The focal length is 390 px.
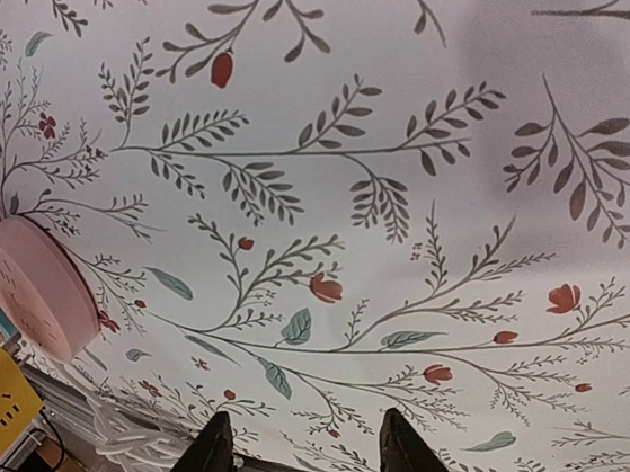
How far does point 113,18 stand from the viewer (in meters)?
0.104

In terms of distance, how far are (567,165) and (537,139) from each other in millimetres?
11

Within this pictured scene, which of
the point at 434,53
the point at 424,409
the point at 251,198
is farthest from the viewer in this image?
the point at 424,409

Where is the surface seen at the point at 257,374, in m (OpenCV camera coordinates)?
(-0.027, 0.067, 0.177)

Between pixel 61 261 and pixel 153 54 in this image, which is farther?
pixel 61 261

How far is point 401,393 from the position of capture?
151mm

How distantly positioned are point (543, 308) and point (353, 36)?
100 millimetres

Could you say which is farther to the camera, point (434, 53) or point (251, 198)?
point (251, 198)

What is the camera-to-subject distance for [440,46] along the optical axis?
8.2 cm

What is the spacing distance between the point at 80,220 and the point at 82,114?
59mm

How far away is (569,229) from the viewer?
0.093m

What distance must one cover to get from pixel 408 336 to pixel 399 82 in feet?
0.284

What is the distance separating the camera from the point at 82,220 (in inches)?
6.51

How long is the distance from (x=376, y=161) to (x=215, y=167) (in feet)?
0.174

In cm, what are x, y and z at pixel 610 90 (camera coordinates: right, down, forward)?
(7.4, -3.5, 7.1)

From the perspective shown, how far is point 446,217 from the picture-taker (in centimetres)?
10.5

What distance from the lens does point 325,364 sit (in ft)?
0.511

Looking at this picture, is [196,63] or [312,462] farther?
[312,462]

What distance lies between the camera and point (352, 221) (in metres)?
0.116

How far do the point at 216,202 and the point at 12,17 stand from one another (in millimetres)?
135

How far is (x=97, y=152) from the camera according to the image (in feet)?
0.455

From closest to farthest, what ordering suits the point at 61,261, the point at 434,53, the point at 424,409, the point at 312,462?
the point at 434,53 → the point at 424,409 → the point at 61,261 → the point at 312,462

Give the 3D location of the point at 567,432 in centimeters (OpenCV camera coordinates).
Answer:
(11.5, 8.9, 13.3)
